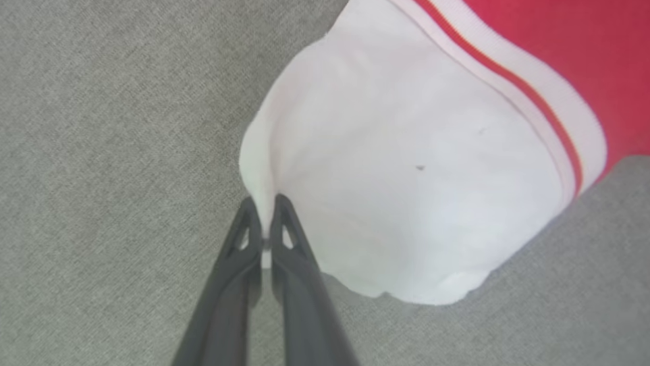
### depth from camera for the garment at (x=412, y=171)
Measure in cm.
about 14.8 cm

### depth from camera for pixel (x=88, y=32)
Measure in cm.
about 14.6 cm

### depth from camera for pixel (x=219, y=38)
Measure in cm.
about 14.8 cm

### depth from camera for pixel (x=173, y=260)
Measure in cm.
about 15.4 cm

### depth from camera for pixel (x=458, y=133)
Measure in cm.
about 14.7 cm

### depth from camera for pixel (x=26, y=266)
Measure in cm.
about 15.0 cm

